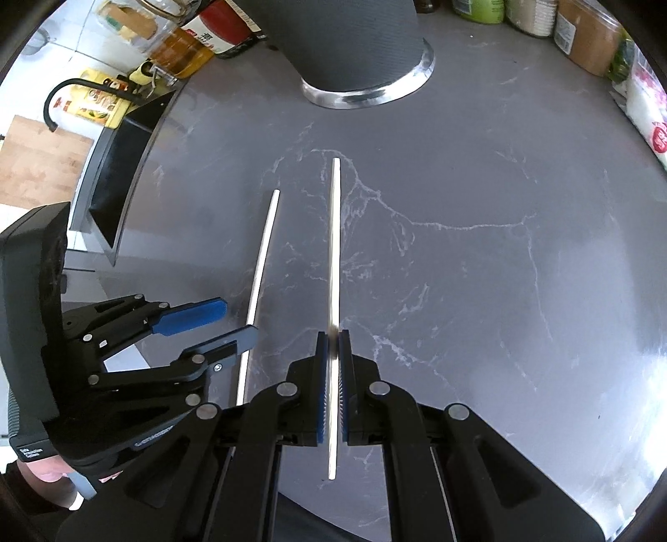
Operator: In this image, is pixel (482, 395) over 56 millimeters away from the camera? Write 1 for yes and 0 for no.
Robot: 1
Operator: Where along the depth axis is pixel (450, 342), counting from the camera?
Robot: 12.5 centimeters from the camera.
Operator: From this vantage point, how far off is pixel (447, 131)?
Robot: That's 13.0 centimeters.
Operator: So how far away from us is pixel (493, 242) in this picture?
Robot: Close to 11.9 centimeters.
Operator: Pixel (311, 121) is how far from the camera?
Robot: 17.0 centimeters.
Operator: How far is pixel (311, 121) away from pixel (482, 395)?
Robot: approx 21.7 centimeters
